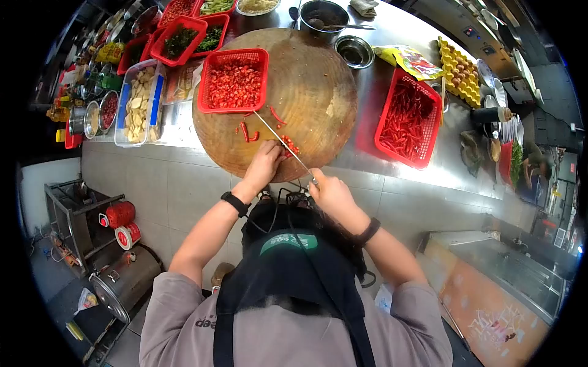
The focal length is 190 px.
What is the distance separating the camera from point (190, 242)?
304 mm

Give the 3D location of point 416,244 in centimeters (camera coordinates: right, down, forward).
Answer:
(118.9, 65.0, 168.5)

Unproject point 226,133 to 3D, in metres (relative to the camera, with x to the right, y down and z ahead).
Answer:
(-0.212, -0.134, 0.463)

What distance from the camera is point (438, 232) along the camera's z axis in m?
1.604

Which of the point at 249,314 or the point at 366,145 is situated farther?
the point at 366,145

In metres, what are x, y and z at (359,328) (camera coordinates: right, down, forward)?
(0.068, 0.183, 0.177)

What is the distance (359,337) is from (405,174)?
589 millimetres

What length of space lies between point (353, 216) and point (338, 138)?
0.222 meters

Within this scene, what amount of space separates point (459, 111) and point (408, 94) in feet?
1.332

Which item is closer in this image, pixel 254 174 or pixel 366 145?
pixel 254 174

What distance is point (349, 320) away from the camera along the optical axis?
0.623 ft

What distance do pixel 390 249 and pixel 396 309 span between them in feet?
0.423

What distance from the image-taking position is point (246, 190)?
1.364 feet

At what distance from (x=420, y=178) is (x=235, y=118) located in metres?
0.675

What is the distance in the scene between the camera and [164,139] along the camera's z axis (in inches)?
20.54

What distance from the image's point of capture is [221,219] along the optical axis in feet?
1.163

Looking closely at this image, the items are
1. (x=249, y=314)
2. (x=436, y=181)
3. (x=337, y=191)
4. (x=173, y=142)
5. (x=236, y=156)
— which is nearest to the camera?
(x=249, y=314)

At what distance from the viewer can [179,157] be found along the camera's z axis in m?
1.268

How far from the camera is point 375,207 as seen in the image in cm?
155.6

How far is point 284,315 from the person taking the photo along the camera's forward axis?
0.613ft

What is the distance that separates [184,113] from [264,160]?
1.253ft

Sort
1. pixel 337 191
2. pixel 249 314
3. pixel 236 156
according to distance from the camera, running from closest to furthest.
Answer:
pixel 249 314, pixel 337 191, pixel 236 156
